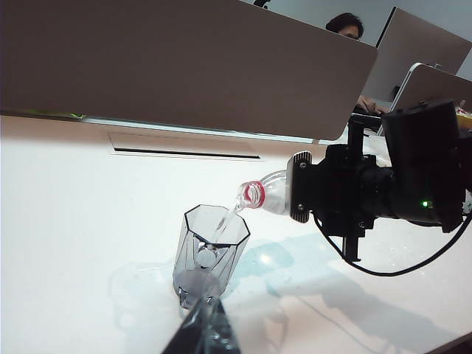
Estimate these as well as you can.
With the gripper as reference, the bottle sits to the right.
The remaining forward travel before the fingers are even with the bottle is 11 inches.
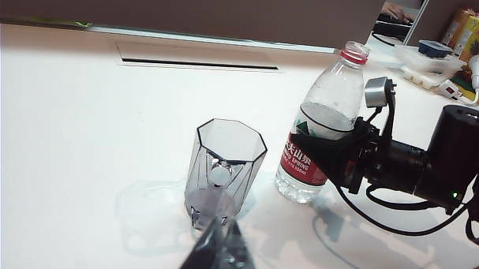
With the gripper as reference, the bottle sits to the right.
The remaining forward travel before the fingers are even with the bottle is 12 inches.
